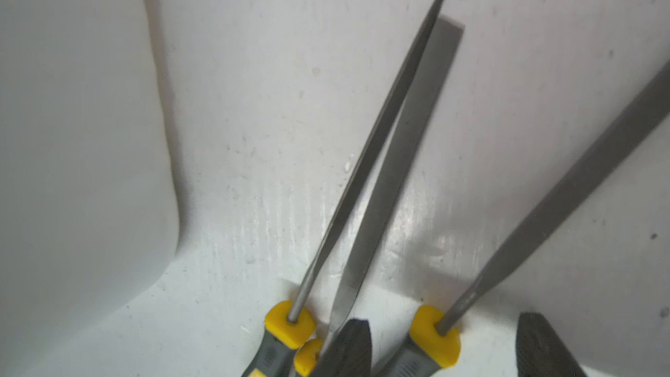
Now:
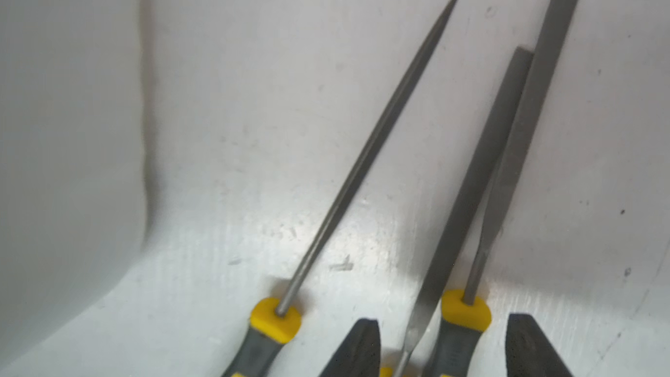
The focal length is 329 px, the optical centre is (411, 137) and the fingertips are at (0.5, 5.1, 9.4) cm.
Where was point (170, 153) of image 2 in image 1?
[192, 160]
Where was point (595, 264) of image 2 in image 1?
[620, 298]
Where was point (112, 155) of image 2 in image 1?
[135, 164]
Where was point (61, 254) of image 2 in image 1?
[93, 252]
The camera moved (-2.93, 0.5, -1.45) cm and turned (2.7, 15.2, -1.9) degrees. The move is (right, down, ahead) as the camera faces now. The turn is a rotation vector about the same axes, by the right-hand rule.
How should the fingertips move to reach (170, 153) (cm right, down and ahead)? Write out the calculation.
Match in image 1: (192, 160)
Lens distortion: small
Corrected for the turn = (192, 160) rotated by (-2.7, -15.2, 1.9) degrees = (32, 173)
Parallax in x = 32 - 170 = -138 px
Pixels from centre = 32 - 411 = -379 px
Depth = (focal length * move right - pixels from centre * move ahead) / parallax = (329 * (-2.93) - (-379) * (-1.45)) / (-138) = (-963.97 - 549.55) / (-138) = -1513.52 / (-138) = 11.0 cm
Right of the camera = (x - centre x) * depth / focal length = (170 - 411) * 11.0 / 329 = -8.1 cm
Down from the camera = (y - centre y) * depth / focal length = (153 - 137) * 11.0 / 329 = 0.5 cm
From the fingertips = (right, down, depth) - fingertips = (-8.1, 0.5, 11.0) - (0.5, 5.1, 9.4) = (-8.6, -4.6, 1.6) cm
Between the fingers? no
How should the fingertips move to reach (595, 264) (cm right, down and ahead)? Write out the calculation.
Match in image 1: (620, 298)
Lens distortion: small
Corrected for the turn = (620, 298) rotated by (-2.7, -15.2, 1.9) degrees = (511, 302)
Parallax in x = 511 - 595 = -84 px
Pixels from centre = 511 - 411 = 100 px
Depth = (focal length * move right - pixels from centre * move ahead) / parallax = (329 * (-2.93) - 100 * (-1.45)) / (-84) = (-963.97 - (-145)) / (-84) = -818.97 / (-84) = 9.7 cm
Right of the camera ≈ 5.4 cm
Down from the camera ≈ 3.5 cm
From the fingertips = (right, down, depth) - fingertips = (5.4, 3.5, 9.7) - (0.5, 5.1, 9.4) = (4.9, -1.6, 0.3) cm
Between the fingers? maybe
